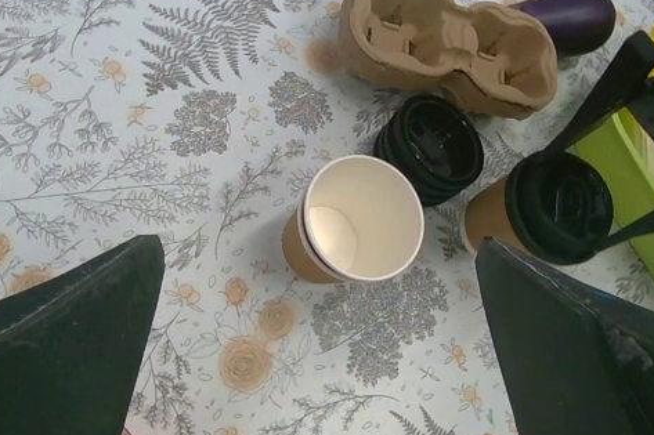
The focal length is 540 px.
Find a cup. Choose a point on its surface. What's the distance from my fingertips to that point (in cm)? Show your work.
Where the fingertips would meet: at (320, 250), depth ≈ 14.9 cm
Cup: at (549, 210), depth ≈ 38.0 cm
Forward = object depth - fingertip depth = 38.0 - 14.9 = 23.1 cm
Right of the fingertips ≈ 15.9 cm
Down from the fingertips ≈ 0.0 cm
Straight-line distance = √(forward² + right² + down²) = √(23.1² + 15.9² + 0.0²) = 28.0 cm
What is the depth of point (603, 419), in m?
0.08
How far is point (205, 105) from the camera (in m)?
0.47
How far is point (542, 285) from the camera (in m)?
0.11
